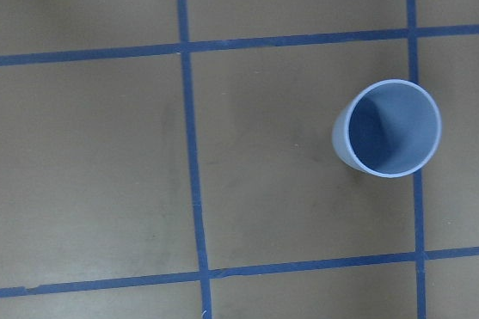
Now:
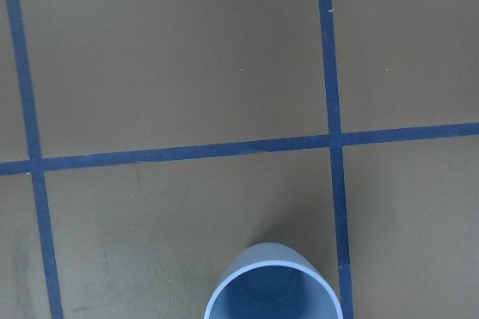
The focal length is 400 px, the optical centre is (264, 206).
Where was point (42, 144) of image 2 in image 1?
[190, 31]
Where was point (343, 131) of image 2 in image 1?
[418, 26]
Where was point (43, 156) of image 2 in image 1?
[190, 41]
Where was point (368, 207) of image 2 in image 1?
[435, 86]
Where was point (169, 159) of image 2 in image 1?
[286, 44]
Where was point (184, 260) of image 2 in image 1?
[294, 125]
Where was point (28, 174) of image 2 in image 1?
[178, 54]
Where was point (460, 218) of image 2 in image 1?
out of view
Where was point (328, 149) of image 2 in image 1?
[405, 39]
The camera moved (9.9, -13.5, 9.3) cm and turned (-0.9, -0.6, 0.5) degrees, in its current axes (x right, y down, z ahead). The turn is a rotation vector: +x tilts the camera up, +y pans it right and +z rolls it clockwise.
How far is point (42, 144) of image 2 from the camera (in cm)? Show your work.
In image 1: (190, 31)
Lens distortion: small
With the camera's turn undone = (190, 31) rotated by (0.9, 0.6, -0.5) degrees = (192, 24)
Shift in x = 192 - 42 = 150 px
Pixels from centre = 192 - 264 = -72 px
Depth = (focal length * move right - pixels from centre * move ahead) / shift = (400 * 9.9 - (-72) * 9.3) / 150 = (3960 - (-669.6)) / 150 = 4629.6 / 150 = 30.9 cm
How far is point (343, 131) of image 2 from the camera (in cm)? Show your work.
In image 1: (418, 26)
Lens distortion: small
With the camera's turn undone = (418, 26) rotated by (0.9, 0.6, -0.5) degrees = (422, 16)
Shift in y = 16 - 131 = -115 px
Pixels from centre = 16 - 206 = -190 px
Depth = (focal length * move down - pixels from centre * move ahead) / shift = (400 * (-13.5) - (-190) * 9.3) / (-115) = (-5400 - (-1767)) / (-115) = -3633 / (-115) = 31.6 cm
